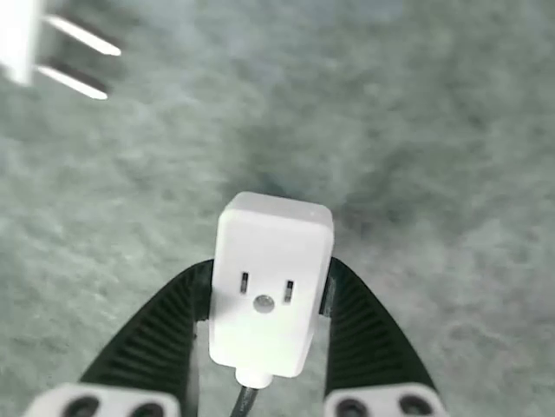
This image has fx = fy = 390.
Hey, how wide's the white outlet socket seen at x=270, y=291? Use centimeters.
approximately 3 cm
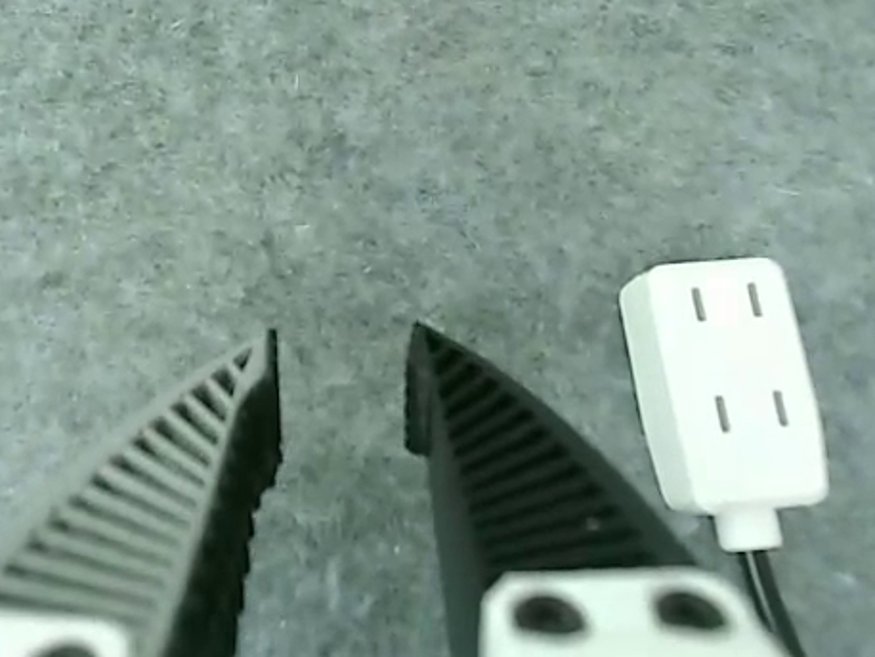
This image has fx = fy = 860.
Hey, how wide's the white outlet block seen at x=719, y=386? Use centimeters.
approximately 3 cm
